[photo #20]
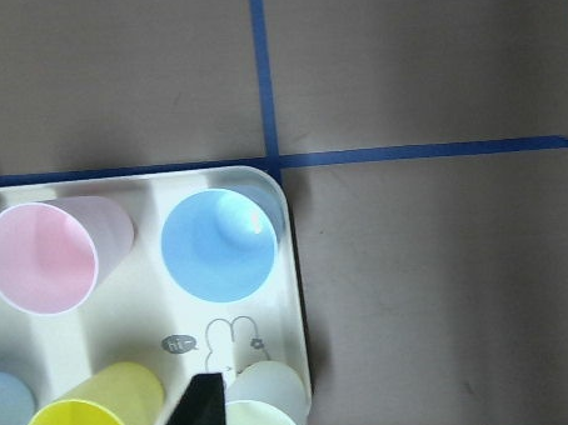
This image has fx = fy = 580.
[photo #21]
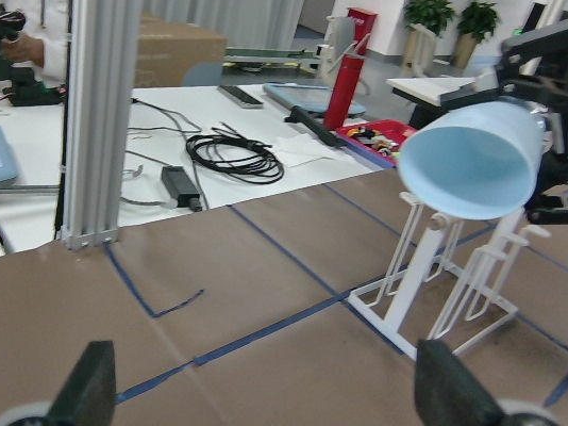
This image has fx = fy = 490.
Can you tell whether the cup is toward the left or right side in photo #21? Right.
